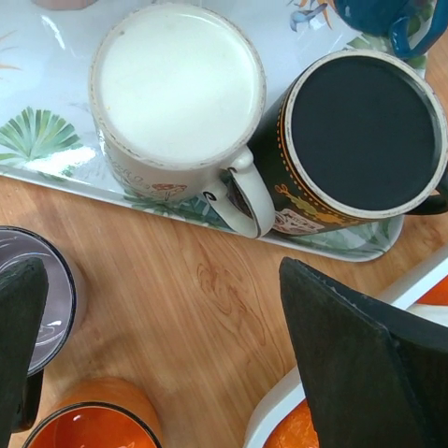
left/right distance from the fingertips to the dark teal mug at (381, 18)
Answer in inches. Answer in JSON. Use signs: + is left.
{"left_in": -7.6}
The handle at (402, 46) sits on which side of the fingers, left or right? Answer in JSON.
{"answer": "right"}
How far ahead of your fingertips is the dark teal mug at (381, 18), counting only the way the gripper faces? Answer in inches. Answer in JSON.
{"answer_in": 10.9}
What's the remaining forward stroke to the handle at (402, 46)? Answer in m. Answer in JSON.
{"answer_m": 0.262}
